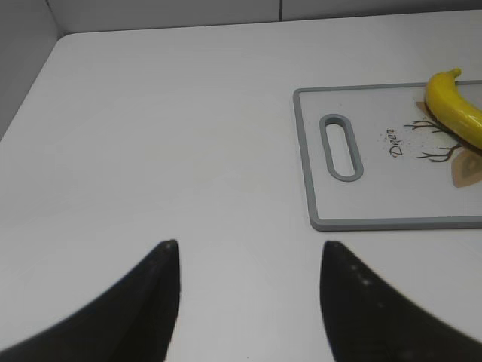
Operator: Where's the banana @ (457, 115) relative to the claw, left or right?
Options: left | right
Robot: right
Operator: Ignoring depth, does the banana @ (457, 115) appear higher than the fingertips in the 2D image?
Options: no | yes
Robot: yes
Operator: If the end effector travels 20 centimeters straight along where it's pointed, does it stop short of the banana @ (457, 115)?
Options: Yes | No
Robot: Yes
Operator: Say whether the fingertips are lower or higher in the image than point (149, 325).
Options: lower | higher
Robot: higher
